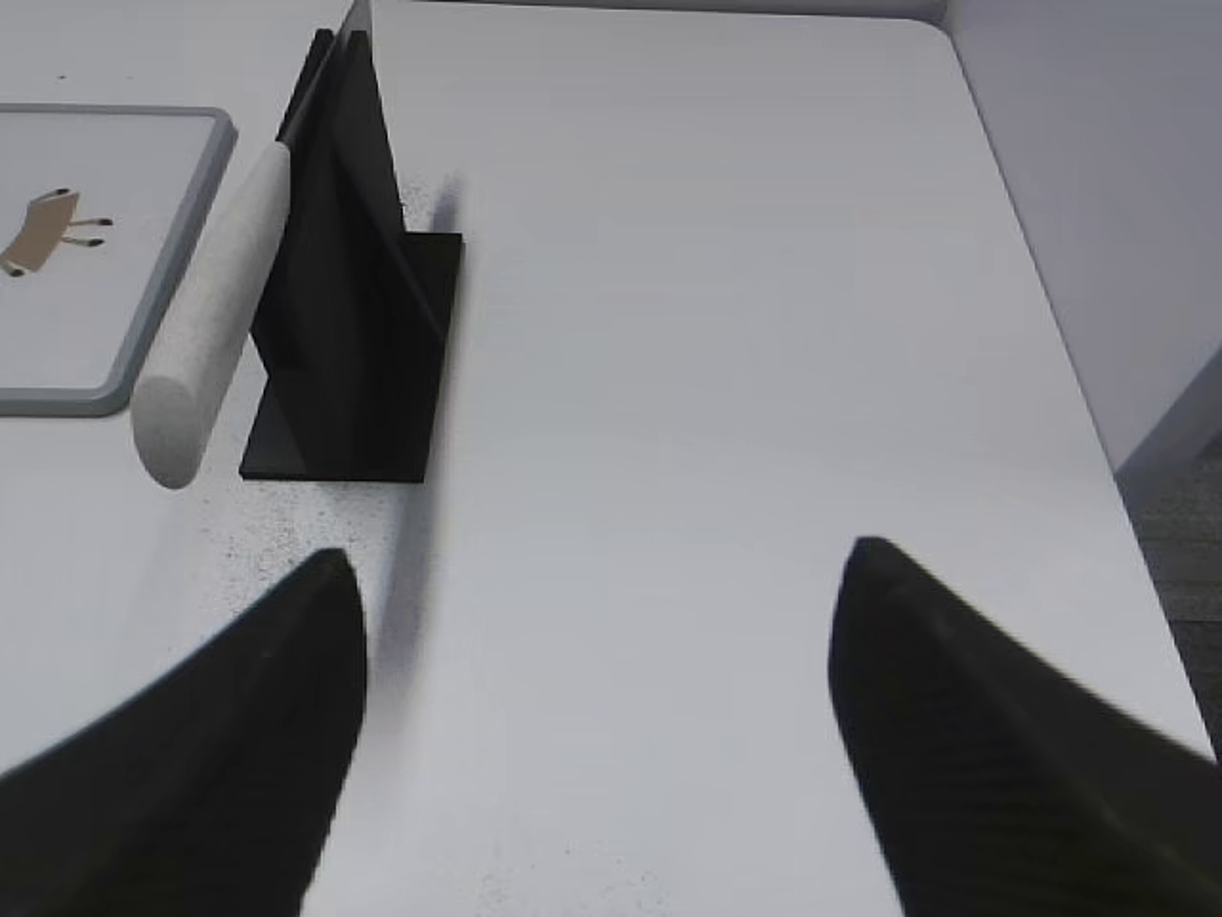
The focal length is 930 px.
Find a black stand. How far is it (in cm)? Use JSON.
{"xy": [350, 329], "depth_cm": 38.7}
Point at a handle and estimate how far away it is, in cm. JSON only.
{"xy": [184, 381], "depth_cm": 25.4}
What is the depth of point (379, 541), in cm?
39.2
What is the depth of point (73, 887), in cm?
5.7
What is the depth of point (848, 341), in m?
0.467
